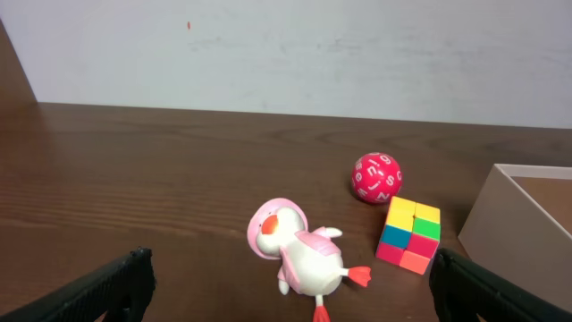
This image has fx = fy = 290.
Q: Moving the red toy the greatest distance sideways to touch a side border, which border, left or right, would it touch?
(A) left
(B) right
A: (A) left
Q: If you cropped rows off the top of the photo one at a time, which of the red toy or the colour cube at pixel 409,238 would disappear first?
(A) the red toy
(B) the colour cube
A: (A) the red toy
